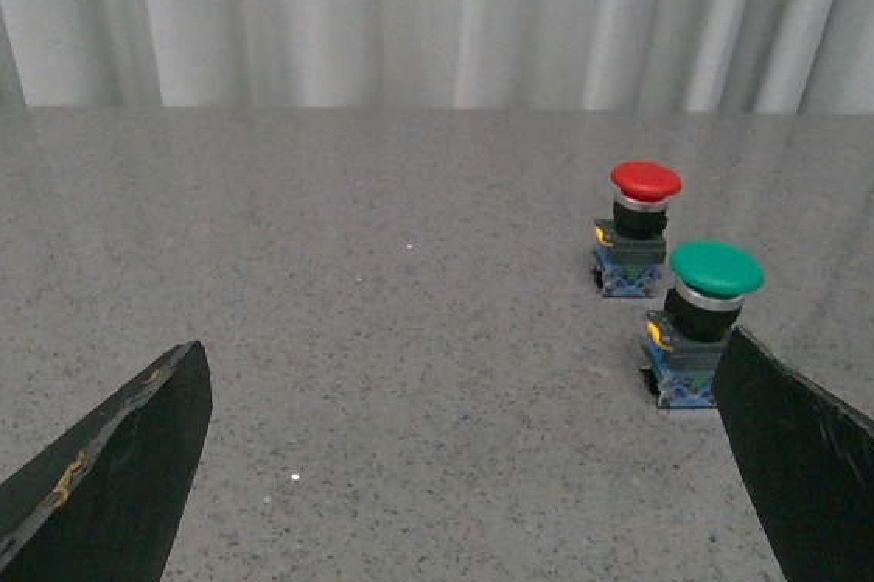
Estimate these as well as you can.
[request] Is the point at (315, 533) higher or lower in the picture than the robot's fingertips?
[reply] lower
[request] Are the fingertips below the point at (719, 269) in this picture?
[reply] yes
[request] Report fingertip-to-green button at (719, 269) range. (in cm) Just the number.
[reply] 21.3
